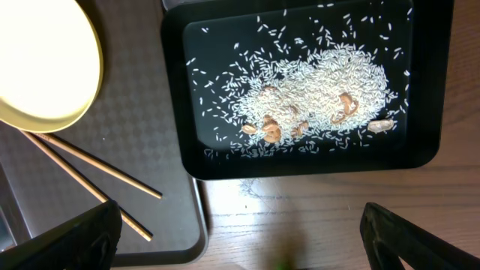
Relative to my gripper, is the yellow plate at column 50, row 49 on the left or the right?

left

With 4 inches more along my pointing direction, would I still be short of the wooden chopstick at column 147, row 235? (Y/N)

Y.

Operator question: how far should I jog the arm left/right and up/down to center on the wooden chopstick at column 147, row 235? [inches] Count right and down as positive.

(-5.2, 8.2)

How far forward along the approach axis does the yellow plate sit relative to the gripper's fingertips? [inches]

9.4

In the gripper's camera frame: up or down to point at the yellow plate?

up

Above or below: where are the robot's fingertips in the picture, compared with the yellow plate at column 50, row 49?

Below.

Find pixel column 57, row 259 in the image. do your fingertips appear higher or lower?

Higher.

